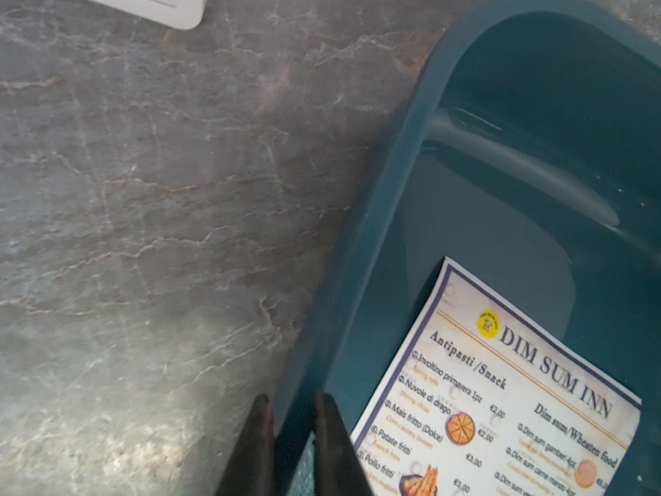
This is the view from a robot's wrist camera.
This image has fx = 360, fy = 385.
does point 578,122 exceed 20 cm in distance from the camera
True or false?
False

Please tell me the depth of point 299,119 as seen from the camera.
16.6 cm

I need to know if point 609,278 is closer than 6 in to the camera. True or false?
False

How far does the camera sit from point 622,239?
19.5 cm

